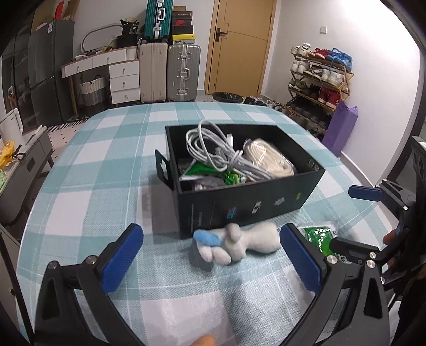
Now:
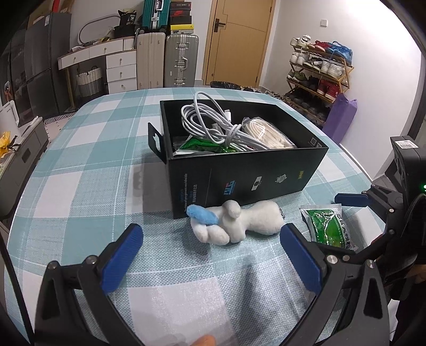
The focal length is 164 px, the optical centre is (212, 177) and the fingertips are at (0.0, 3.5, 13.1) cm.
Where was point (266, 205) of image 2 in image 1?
[265, 227]
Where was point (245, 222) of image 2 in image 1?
[246, 242]
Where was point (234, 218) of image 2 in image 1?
[235, 241]
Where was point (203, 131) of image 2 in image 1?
[207, 158]
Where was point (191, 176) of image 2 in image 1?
[197, 205]
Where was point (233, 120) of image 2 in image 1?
[235, 144]
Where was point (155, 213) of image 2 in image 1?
[163, 234]
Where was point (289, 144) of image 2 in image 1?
[289, 166]
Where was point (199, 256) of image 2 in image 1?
[204, 273]
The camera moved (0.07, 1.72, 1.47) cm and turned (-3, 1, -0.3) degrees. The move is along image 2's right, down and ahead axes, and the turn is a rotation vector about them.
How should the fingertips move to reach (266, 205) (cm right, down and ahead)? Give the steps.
In image 1: (265, 227)
Lens distortion: too large to triangulate
Depth by eye ≈ 15.4 cm
Right of the camera ≈ 5.4 cm
Down from the camera ≈ 2.8 cm
From the fingertips = (right, down, depth) − fingertips = (5.4, 2.8, 15.4) − (0.0, 3.5, 13.1) = (5.4, -0.7, 2.3) cm
Would closing now pinch that exact spot? no
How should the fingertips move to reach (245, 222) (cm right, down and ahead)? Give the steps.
In image 1: (246, 242)
Lens distortion: too large to triangulate
Depth by eye ≈ 13.9 cm
Right of the camera ≈ 3.0 cm
Down from the camera ≈ 4.0 cm
From the fingertips = (right, down, depth) − fingertips = (3.0, 4.0, 13.9) − (0.0, 3.5, 13.1) = (3.0, 0.5, 0.8) cm
Would closing now pinch that exact spot? maybe
